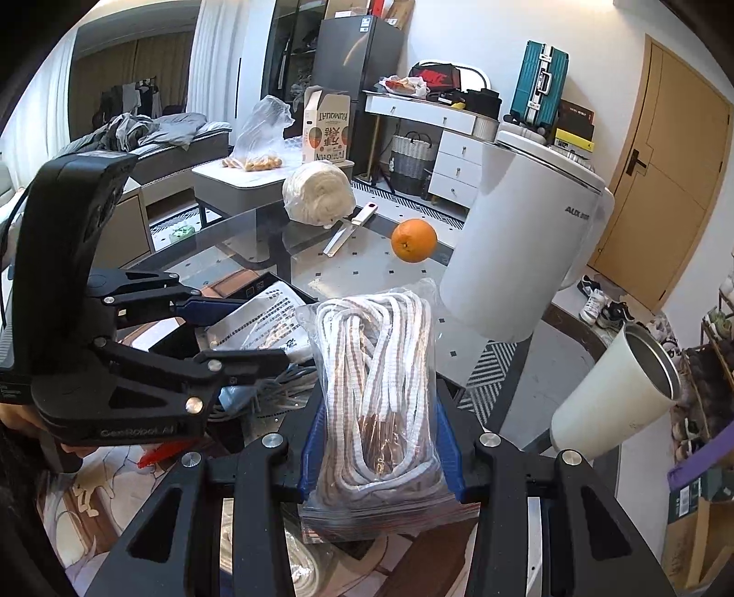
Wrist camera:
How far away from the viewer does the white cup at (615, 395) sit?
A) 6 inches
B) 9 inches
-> A
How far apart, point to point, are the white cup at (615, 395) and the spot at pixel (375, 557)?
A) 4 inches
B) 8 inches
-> B
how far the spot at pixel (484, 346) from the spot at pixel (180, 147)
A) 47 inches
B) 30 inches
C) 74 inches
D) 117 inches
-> C
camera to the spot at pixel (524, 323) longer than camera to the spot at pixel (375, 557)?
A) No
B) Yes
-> B
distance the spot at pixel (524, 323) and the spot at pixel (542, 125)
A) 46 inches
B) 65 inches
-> B
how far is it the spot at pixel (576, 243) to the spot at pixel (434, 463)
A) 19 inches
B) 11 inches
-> B
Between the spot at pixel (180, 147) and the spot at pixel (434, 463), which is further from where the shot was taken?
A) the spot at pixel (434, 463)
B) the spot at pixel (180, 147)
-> B
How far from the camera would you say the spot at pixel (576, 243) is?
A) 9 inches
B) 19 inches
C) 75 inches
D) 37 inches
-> A
